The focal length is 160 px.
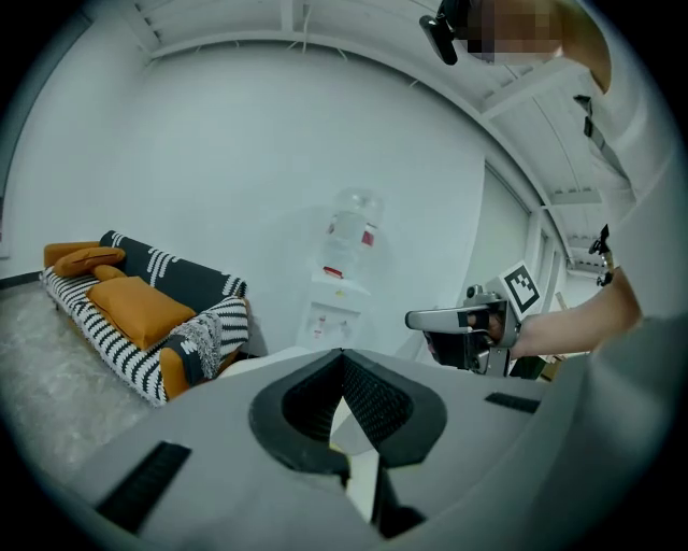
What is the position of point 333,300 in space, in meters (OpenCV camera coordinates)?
(-0.037, 0.140, 0.742)

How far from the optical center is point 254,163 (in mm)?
884

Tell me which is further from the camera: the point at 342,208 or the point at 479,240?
the point at 479,240

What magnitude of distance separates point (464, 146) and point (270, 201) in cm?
179.3

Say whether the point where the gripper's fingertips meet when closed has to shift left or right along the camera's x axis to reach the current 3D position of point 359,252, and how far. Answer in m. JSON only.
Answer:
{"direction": "right", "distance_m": 0.080}

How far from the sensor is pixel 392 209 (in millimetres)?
1067

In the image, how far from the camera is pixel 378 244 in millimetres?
1083

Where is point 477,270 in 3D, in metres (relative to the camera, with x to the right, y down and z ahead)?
(1.337, 0.000, 1.316)

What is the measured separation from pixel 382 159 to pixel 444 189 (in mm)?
573

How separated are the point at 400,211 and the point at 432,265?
49.1 cm

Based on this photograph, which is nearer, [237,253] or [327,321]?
[327,321]

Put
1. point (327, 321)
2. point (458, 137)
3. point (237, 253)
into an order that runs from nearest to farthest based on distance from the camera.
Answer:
point (327, 321)
point (237, 253)
point (458, 137)

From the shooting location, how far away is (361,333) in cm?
115.6

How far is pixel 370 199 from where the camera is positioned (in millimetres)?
799

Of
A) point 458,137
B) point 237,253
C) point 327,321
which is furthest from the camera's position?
point 458,137

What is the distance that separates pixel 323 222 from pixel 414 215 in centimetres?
66.6

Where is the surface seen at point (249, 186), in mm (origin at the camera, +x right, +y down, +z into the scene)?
(-599, -549, 906)

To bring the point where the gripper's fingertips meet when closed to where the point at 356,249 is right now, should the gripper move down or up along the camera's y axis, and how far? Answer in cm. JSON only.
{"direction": "up", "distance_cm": 15.9}

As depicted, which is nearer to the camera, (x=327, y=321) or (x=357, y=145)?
(x=327, y=321)

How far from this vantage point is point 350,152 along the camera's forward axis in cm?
96.8

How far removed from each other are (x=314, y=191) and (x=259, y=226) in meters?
0.420

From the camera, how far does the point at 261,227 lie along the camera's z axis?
957 mm

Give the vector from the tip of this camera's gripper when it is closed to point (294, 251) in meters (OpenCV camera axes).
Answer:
(-0.313, -0.178, 0.897)

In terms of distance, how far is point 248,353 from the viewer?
1.050 meters

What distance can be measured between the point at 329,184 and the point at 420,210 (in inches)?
27.18

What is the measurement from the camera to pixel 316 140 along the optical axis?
0.922m

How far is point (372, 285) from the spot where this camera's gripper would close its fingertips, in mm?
1027
